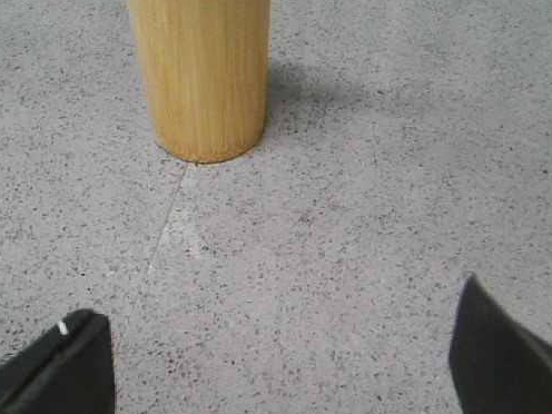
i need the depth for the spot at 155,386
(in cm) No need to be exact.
28 cm
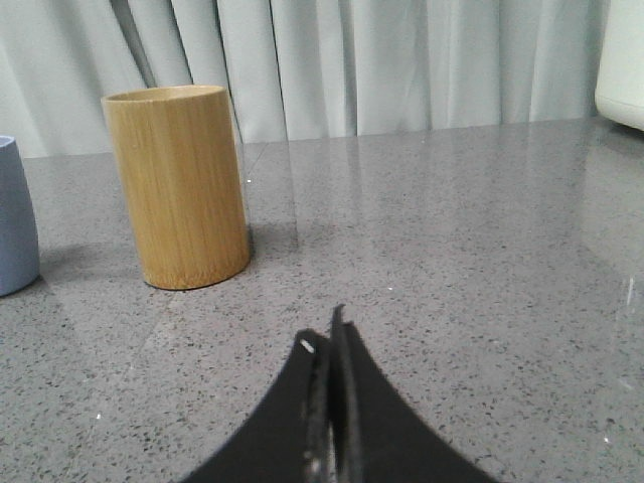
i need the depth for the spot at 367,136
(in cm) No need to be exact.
75 cm
